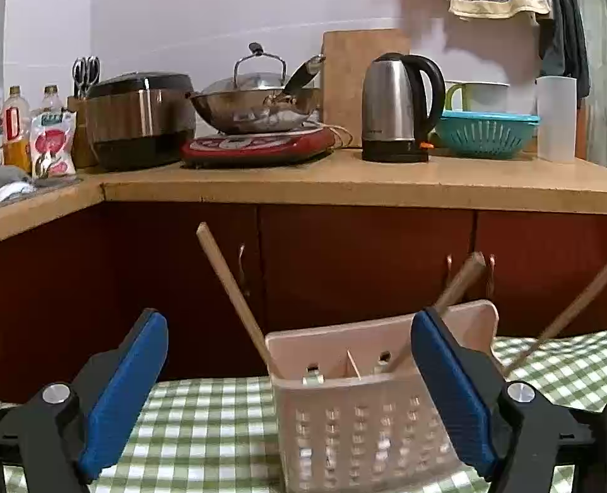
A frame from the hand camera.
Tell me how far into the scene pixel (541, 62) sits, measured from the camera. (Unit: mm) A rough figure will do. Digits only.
867
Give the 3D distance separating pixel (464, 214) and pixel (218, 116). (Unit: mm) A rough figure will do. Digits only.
572
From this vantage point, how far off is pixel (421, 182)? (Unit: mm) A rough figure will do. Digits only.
587
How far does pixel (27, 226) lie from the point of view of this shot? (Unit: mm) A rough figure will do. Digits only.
549
